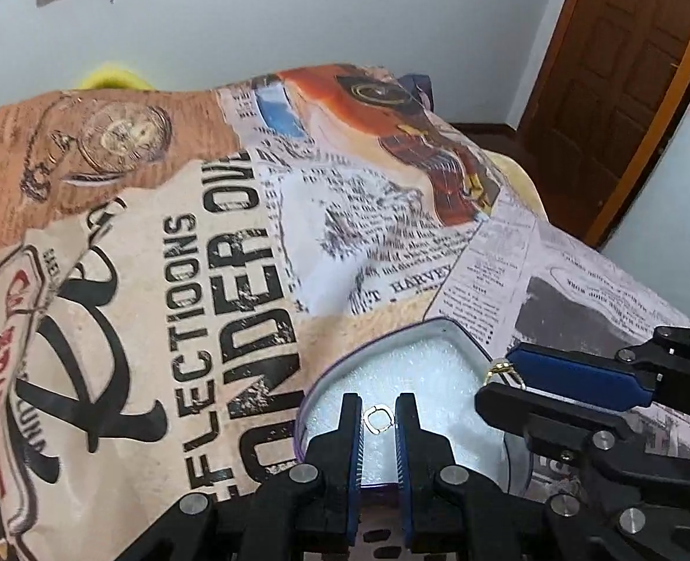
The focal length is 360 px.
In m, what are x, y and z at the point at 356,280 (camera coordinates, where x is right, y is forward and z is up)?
(0.007, 0.221, 0.000)

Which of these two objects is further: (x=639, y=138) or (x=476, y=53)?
(x=476, y=53)

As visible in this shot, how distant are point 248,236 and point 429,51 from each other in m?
1.581

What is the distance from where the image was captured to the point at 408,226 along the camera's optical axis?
27.3cm

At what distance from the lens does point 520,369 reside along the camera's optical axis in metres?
0.123

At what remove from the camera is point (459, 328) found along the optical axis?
16.9 centimetres

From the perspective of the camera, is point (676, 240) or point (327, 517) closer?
point (327, 517)

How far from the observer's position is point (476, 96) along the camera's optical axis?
168.5 centimetres

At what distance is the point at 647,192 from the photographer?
83.0 centimetres

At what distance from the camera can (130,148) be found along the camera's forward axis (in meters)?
0.363

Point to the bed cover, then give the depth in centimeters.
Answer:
(160, 301), 19.1 centimeters

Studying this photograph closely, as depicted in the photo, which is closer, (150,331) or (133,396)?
(133,396)

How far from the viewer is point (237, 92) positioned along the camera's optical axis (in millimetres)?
584

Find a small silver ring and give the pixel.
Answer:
(380, 420)

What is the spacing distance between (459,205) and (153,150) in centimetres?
35.7

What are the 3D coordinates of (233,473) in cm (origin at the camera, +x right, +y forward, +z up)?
(-5.1, 13.6, -8.3)

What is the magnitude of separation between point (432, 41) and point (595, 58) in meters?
0.856

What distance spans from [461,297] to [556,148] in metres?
1.953

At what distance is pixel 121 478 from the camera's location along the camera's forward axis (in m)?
0.119
